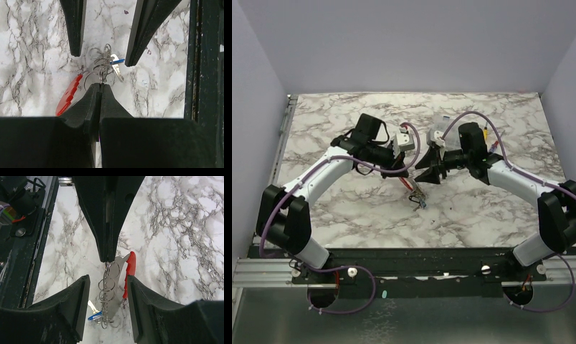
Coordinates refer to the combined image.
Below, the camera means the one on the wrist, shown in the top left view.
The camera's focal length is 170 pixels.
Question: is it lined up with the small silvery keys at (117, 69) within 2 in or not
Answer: No

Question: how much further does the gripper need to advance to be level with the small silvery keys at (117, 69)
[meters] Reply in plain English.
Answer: Ignoring sideways offset, the small silvery keys at (117, 69) is ahead of the fingertips along the approach axis by 0.114 m.

